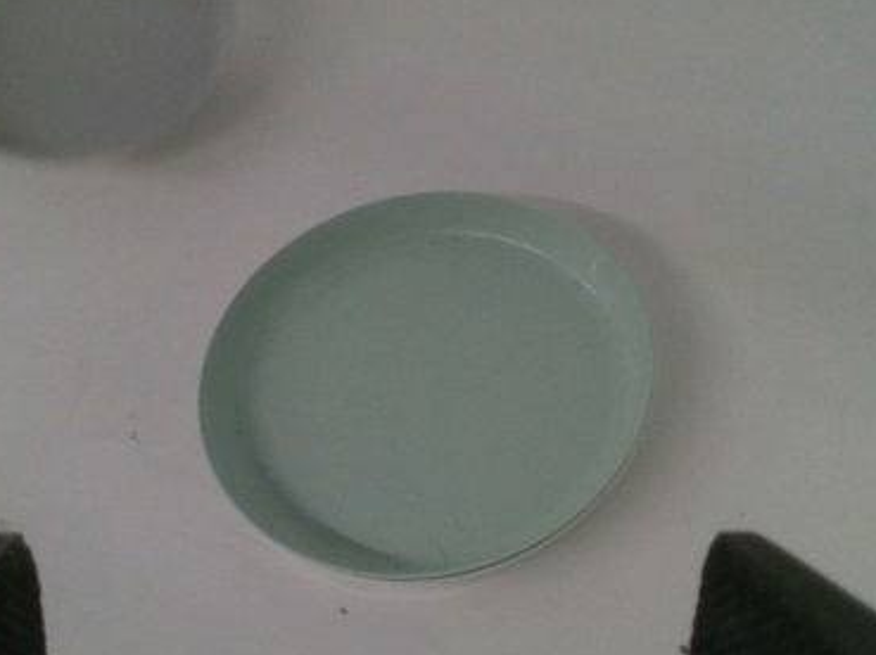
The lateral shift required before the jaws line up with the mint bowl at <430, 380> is 4.2cm right.
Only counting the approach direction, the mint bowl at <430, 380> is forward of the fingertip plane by 31.7cm.
